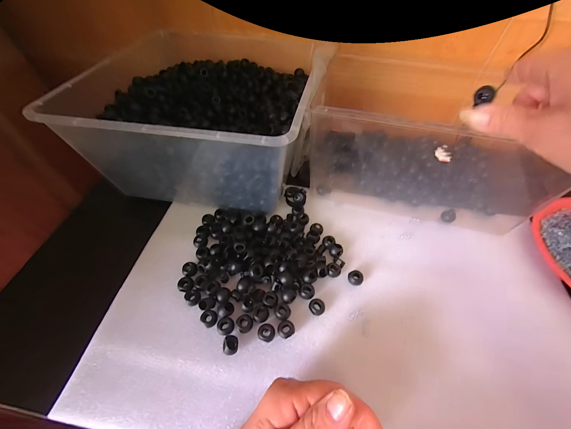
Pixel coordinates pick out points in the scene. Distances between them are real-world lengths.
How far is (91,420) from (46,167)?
36.4 cm

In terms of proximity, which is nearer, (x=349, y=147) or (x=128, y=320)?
(x=128, y=320)

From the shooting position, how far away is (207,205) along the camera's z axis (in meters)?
0.36

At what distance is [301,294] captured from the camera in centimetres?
28.6

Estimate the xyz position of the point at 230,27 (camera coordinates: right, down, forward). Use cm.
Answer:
(-9.1, -30.6, 41.5)

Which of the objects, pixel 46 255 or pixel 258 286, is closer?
pixel 258 286

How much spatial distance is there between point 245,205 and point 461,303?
284 millimetres

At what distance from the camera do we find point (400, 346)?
25.7cm

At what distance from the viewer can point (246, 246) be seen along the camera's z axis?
0.30 metres

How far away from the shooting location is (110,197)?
36.7cm

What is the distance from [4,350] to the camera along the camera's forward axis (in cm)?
30.3

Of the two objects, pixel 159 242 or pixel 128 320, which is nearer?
pixel 128 320

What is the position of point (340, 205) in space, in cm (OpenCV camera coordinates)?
(8.2, -1.4, 37.7)

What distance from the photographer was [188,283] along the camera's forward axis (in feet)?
0.95

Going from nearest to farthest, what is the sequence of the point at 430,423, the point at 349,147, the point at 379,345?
the point at 430,423, the point at 379,345, the point at 349,147

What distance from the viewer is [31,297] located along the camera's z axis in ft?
1.00

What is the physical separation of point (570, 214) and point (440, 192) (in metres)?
0.17

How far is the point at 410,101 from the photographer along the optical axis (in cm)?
45.1

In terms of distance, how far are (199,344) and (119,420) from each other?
0.272 feet

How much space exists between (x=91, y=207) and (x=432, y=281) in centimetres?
45.0

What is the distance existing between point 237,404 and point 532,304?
331 millimetres

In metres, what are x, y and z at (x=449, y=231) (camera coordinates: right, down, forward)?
(0.225, 0.023, 0.348)

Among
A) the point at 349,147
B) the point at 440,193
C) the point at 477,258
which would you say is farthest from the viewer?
the point at 349,147
